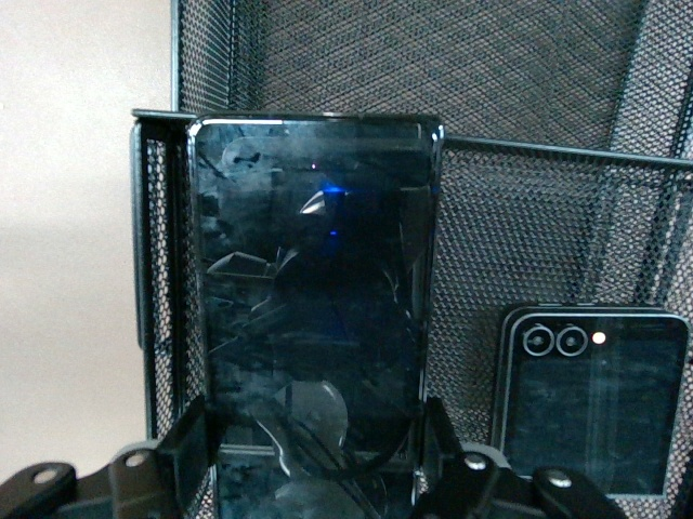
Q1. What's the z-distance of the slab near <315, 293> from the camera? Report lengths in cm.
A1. 13.2 centimetres.

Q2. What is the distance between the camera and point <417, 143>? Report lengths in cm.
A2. 12.2 centimetres.

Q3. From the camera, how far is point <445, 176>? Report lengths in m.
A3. 0.283 metres.

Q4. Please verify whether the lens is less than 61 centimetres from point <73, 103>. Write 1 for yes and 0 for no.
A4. 1

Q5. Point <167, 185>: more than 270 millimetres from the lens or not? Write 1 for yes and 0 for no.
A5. 0

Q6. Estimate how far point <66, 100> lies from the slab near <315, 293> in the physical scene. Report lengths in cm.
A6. 25.2 centimetres.

